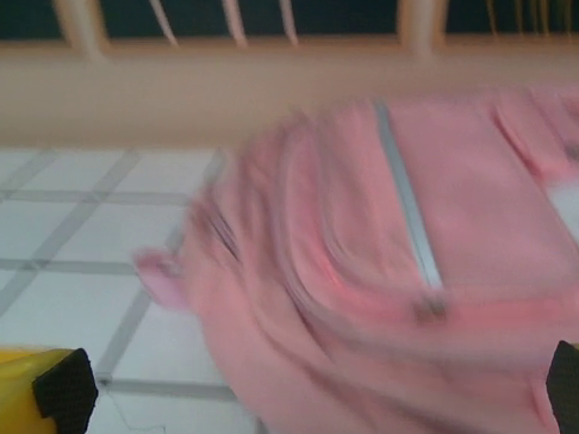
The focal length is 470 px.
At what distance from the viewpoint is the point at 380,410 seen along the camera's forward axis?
0.714ft

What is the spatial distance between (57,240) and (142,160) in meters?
0.14

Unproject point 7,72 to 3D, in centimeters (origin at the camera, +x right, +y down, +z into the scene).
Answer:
(-31.4, -16.2, 52.9)

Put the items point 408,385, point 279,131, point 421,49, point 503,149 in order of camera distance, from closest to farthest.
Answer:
1. point 408,385
2. point 503,149
3. point 279,131
4. point 421,49

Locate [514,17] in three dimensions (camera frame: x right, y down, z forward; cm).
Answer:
(21.9, -19.5, 44.0)

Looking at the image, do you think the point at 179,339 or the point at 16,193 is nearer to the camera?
the point at 179,339

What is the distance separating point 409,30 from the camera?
1.504 ft

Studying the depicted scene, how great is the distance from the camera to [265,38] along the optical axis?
1.575 feet

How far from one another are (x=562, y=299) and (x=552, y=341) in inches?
1.06

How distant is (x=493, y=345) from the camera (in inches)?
8.74

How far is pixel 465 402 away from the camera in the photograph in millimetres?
210

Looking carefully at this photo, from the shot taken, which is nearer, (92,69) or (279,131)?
(279,131)

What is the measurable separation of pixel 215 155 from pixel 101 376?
0.28 metres

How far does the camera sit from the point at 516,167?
324 mm

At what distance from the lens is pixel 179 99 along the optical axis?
1.716 ft

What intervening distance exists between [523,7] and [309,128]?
25.1 centimetres

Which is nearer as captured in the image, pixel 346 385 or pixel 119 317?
pixel 346 385

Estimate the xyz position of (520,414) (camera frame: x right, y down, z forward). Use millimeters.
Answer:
(102, 87, 205)

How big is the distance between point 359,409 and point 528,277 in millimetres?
112

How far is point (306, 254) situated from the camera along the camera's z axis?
27.4 centimetres

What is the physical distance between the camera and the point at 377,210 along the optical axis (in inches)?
11.08

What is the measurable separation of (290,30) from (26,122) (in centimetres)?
32.9

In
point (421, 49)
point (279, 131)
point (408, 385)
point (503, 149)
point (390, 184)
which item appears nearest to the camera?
point (408, 385)
